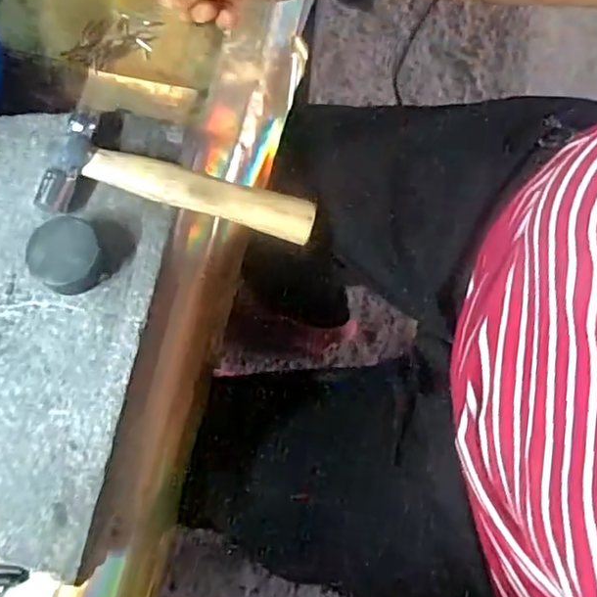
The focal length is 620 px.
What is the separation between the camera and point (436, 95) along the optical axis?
1040 mm

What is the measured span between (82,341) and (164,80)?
0.205 metres

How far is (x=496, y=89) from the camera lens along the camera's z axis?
1054 mm

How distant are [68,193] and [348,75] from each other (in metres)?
0.794

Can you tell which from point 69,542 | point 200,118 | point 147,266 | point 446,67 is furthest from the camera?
point 446,67

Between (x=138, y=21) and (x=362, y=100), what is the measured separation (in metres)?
0.663

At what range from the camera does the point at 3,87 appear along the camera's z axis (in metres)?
0.398

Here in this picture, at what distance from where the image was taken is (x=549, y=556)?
275mm

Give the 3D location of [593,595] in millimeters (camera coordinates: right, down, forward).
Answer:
(115, 115, 253)

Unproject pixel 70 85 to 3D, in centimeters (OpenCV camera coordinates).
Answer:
(-16.1, -15.1, 42.2)

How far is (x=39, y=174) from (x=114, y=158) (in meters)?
0.049

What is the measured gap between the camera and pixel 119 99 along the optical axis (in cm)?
41.9

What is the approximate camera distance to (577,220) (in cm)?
27.2

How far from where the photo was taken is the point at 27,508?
0.308 m

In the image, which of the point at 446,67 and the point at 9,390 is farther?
the point at 446,67

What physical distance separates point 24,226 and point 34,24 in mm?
194

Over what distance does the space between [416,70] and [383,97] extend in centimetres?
7.1

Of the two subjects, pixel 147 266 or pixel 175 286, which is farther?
pixel 175 286

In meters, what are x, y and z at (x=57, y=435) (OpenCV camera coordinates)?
(-0.123, 0.069, 0.318)

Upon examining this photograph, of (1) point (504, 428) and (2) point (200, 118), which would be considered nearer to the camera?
(1) point (504, 428)

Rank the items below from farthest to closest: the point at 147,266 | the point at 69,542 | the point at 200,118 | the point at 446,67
the point at 446,67 > the point at 200,118 > the point at 147,266 > the point at 69,542

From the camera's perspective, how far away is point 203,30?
43.2cm

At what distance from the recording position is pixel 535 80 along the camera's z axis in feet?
3.417
